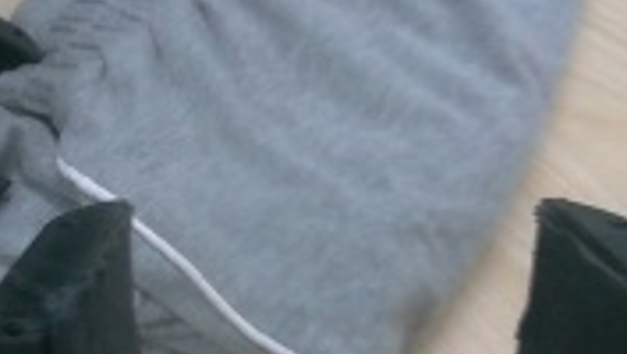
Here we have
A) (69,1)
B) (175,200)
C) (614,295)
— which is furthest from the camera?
(69,1)

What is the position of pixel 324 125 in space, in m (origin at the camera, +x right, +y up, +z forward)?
(0.003, 0.015, 0.232)

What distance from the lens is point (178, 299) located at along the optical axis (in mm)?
188

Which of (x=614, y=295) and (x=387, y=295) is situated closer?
(x=614, y=295)

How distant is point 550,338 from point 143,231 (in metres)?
0.12

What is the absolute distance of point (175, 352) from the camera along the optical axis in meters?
0.20

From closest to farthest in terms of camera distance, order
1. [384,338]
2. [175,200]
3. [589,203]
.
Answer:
[384,338] → [175,200] → [589,203]

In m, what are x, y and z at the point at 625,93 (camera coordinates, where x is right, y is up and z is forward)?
(0.110, 0.029, 0.283)

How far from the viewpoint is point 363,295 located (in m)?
0.19

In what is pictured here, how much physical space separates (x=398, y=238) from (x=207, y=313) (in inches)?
2.04

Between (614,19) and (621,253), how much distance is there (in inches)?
9.82

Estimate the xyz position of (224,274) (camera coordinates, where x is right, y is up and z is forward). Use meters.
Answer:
(-0.022, -0.025, 0.192)

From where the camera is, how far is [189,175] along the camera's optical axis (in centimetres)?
21.7

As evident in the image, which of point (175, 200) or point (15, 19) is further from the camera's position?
point (15, 19)

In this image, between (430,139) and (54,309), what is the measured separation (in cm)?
16.7

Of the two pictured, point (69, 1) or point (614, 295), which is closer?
point (614, 295)

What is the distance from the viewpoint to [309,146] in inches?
8.82

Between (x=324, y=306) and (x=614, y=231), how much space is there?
103 mm

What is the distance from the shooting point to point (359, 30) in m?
0.26

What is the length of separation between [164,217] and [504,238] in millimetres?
102

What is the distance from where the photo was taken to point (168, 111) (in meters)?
0.23

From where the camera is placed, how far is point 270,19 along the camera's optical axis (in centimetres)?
26.4

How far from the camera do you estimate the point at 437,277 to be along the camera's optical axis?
194mm
